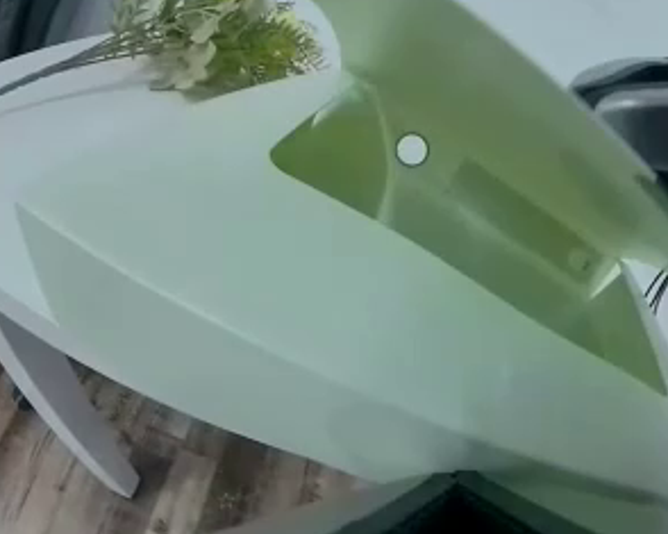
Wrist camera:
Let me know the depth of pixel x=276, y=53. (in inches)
12 inches.
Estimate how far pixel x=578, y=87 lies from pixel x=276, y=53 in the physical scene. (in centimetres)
29 centimetres.
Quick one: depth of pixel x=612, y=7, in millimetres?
375 millimetres.
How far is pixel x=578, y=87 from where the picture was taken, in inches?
4 inches.
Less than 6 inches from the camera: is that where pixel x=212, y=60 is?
No.
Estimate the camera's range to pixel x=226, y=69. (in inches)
12 inches.
